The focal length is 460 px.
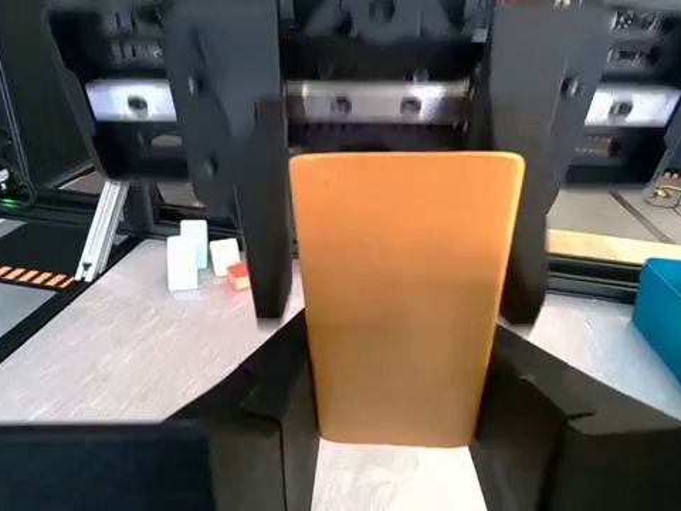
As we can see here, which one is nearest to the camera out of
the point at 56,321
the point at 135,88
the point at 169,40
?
the point at 169,40

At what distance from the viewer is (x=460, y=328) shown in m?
0.08

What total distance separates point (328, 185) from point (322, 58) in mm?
73

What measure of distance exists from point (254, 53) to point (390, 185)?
61 mm

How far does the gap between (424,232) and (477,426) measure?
1.57 inches

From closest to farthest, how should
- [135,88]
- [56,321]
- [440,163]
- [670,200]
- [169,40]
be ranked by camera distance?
[440,163] → [169,40] → [135,88] → [56,321] → [670,200]

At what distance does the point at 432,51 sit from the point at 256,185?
0.06 meters

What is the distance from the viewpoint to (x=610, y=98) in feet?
0.45

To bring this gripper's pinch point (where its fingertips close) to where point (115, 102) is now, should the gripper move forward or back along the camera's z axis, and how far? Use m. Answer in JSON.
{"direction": "forward", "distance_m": 0.031}

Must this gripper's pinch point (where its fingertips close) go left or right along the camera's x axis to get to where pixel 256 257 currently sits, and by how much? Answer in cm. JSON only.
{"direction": "left", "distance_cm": 2.7}

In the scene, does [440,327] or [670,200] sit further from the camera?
[670,200]

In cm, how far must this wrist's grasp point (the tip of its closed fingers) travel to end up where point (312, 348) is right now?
3.0

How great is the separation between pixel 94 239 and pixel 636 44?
1.690 ft

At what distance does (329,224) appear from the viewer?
0.07m

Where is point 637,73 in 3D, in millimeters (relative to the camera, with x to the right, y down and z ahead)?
(88, -54, 138)

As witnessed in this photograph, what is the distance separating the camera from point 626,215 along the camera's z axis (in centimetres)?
305.6

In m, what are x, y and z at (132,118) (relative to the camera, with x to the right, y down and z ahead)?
(-0.067, -0.044, 0.147)

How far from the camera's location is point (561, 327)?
18.89 inches

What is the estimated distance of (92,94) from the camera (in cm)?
13.8

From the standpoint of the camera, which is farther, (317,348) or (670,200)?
(670,200)

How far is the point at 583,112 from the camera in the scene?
119mm

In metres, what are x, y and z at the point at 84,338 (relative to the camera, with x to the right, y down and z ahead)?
(-0.231, 0.075, 0.410)

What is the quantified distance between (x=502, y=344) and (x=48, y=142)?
125.36 inches

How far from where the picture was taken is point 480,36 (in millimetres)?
123

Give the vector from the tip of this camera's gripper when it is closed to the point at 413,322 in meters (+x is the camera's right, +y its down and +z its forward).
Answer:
(0.004, -0.007, -0.032)

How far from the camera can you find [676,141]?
0.474 ft

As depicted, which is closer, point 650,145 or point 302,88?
point 302,88
